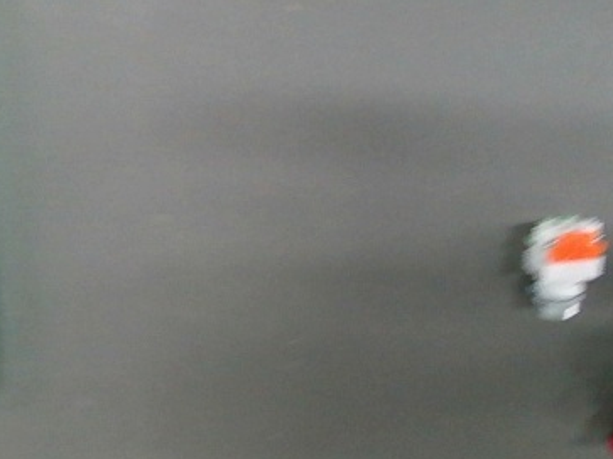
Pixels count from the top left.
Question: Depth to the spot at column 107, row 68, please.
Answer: Looks like 15.3 in.

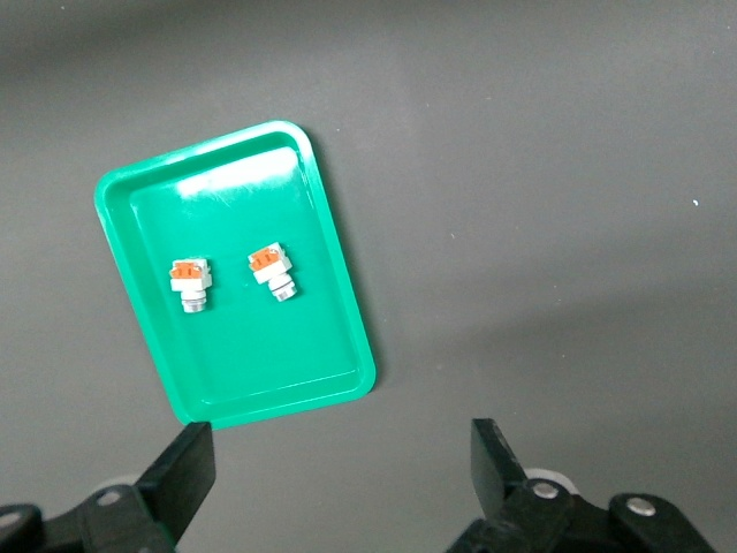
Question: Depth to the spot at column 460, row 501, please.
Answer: Looks like 23.0 in.

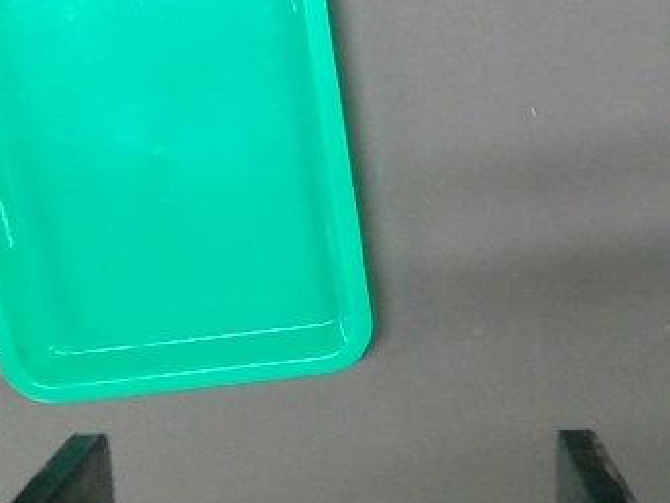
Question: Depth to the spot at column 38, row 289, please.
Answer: Looks like 21.9 in.

